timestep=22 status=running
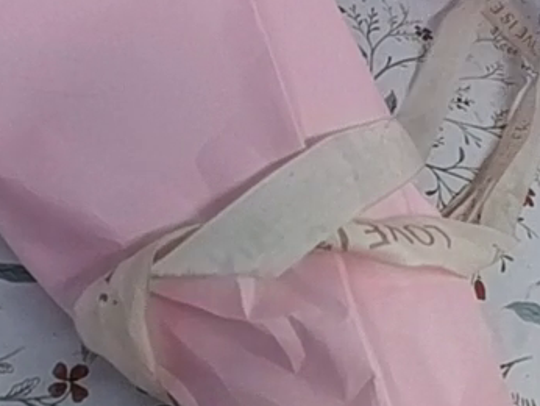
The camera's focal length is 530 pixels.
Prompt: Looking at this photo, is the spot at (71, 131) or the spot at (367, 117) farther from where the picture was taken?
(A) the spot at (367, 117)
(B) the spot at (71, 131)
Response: A

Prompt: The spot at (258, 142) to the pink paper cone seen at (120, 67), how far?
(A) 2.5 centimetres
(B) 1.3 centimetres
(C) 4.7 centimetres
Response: C

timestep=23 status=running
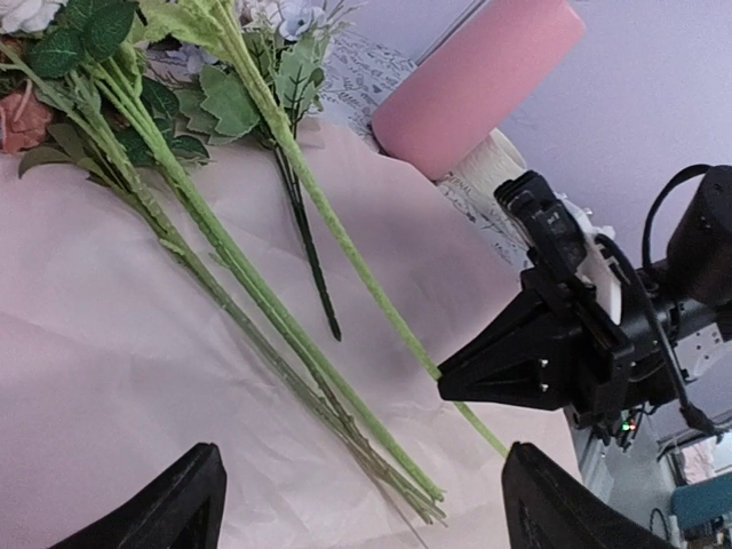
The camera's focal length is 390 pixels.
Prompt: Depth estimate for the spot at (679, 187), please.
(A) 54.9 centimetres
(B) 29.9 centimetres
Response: A

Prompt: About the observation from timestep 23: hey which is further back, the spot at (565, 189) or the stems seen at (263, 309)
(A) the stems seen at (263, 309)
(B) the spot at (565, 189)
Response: B

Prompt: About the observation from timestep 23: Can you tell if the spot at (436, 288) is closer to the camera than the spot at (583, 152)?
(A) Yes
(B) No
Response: A

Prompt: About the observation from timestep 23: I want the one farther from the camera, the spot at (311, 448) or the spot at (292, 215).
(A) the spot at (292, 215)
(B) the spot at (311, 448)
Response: A

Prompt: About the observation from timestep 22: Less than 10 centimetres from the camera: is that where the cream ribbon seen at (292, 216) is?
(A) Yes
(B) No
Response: B

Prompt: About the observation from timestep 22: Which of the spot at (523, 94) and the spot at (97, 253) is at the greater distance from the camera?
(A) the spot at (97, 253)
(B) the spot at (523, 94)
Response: B

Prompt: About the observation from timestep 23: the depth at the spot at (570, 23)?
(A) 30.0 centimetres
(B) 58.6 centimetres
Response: A

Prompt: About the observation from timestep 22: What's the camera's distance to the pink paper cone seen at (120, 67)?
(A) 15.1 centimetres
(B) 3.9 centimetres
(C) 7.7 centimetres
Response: A

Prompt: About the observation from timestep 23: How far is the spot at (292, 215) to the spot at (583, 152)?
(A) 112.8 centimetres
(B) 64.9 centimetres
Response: B

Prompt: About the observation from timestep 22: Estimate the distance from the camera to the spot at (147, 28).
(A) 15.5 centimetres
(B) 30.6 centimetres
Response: A

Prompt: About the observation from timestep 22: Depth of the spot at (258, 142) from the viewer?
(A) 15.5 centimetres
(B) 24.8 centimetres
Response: A

